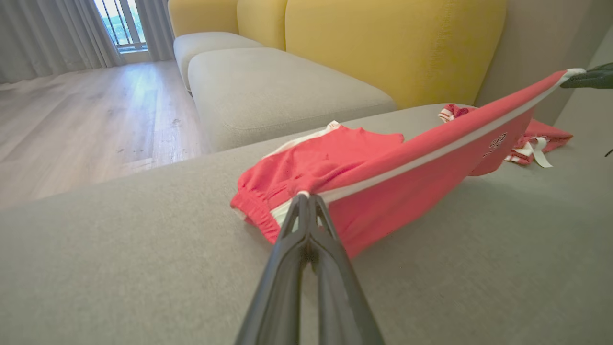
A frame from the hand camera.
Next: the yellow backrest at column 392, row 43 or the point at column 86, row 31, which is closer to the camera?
Pretty sure it's the yellow backrest at column 392, row 43.

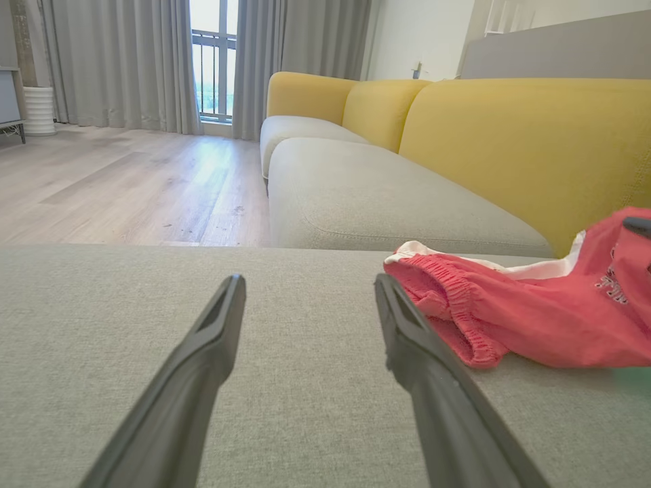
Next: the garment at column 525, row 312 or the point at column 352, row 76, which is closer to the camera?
Pretty sure it's the garment at column 525, row 312.

